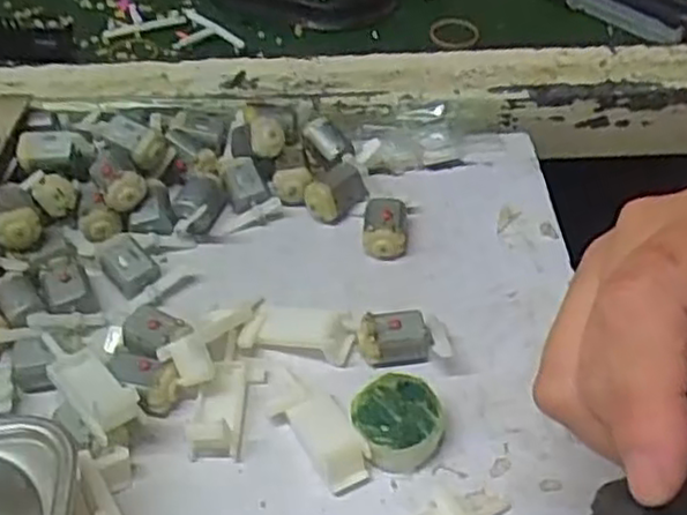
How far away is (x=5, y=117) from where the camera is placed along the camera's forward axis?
400 millimetres

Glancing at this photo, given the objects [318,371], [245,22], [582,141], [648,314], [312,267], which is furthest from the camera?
[245,22]

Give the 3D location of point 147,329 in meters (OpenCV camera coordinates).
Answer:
(-0.079, 0.029, 0.331)

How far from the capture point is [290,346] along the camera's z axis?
0.334m

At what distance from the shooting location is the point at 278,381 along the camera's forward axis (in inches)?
12.87

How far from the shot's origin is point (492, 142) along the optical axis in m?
0.433

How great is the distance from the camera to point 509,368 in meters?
0.332

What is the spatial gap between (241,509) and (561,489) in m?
0.115

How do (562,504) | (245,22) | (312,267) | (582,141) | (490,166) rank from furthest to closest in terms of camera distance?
(245,22), (582,141), (490,166), (312,267), (562,504)

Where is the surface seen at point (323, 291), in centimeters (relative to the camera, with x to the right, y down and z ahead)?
(-0.9, 1.5, 35.8)

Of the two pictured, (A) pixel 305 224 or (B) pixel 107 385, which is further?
(A) pixel 305 224

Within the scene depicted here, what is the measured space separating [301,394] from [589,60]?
27.1cm

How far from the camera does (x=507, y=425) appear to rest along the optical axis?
31.5 cm

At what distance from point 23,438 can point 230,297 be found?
0.118 meters

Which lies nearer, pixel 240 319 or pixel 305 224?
pixel 240 319

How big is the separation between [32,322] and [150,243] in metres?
0.064

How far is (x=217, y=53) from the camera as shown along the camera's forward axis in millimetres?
480

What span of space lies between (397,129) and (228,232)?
0.368 feet

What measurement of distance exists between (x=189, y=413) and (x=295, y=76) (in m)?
0.208

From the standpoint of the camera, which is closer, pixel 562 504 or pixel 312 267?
pixel 562 504

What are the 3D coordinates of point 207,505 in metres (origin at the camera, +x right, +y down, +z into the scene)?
(-0.049, 0.089, 0.295)

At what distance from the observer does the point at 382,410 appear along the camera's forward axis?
0.301 meters

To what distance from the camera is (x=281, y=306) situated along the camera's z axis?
347 mm
